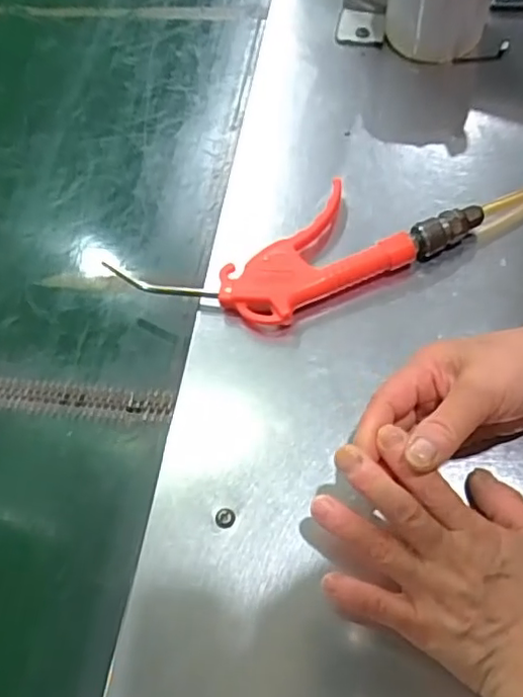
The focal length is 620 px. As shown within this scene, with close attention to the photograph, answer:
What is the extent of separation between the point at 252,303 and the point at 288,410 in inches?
3.01

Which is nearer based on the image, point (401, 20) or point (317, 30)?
point (401, 20)

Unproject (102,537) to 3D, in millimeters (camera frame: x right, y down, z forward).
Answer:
(-99, 120, 386)

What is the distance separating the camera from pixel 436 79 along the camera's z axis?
0.542 meters

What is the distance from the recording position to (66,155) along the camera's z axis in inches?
21.93

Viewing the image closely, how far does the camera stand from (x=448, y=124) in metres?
0.557

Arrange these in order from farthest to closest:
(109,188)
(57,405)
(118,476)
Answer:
(109,188) → (57,405) → (118,476)

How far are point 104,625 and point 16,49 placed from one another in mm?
527

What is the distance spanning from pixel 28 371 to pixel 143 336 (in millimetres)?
85

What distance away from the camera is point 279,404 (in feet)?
1.298

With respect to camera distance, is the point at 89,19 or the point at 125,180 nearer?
the point at 125,180

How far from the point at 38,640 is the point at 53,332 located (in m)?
0.214

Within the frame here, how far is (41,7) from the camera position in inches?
25.85

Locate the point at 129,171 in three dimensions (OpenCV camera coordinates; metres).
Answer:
(-0.108, -0.143, 0.538)

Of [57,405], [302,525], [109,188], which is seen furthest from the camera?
[109,188]

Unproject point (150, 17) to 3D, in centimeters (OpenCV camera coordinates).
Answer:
(-10.4, -30.9, 62.8)

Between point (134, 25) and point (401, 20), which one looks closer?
point (401, 20)

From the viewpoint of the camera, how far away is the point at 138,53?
60.8 centimetres

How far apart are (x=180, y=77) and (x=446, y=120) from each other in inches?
9.45

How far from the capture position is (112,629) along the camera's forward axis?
0.361 meters

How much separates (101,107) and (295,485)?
0.391 metres

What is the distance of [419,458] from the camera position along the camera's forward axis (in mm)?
307

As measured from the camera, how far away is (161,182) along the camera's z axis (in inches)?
20.84
